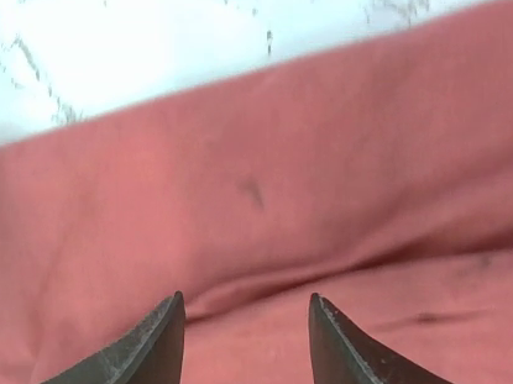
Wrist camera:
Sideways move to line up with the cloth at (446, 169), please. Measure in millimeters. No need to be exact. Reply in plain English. Something like 82 millimeters to the right.
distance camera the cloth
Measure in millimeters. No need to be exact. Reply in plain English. 196 millimeters or so.
